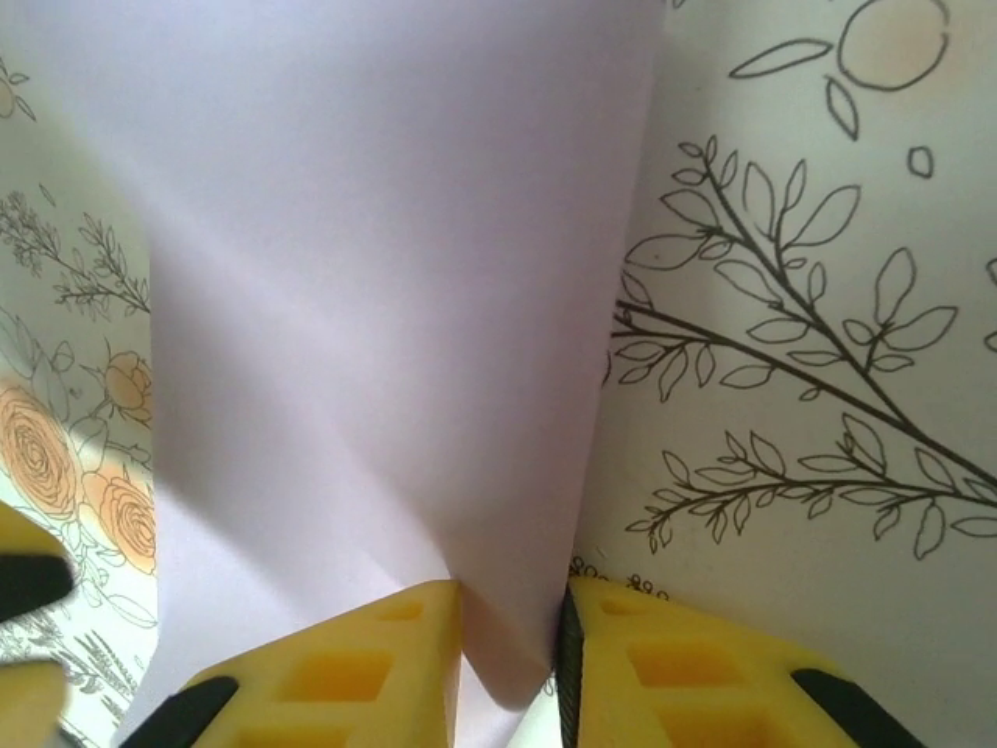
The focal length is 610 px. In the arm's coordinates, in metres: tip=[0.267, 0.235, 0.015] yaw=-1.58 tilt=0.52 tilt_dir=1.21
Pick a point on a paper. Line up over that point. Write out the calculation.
Paper: pixel (388, 234)
Going straight down, the gripper lands at: (519, 594)
Error right in the picture ≈ -0.021 m
Error up in the picture ≈ 0.056 m
Picture right, in the arm's axes = (cos(yaw), sin(yaw)) = (cos(-1.58), sin(-1.58)) = (-0.009, -1.000)
Picture up, in the arm's axes = (-sin(yaw), cos(yaw)) = (1.000, -0.009)
Move = error right × picture right + error up × picture up = -0.021 × (-0.009, -1.000) + 0.056 × (1.000, -0.009) = (0.056, 0.020) m
Target = tip + move = (0.267, 0.235) + (0.056, 0.020) = (0.323, 0.255) m
Distance to move = √(0.056² + 0.020²) = 0.059 m
Lined up already (within 0.02 m)? 0.059 ≥ 0.02, so no
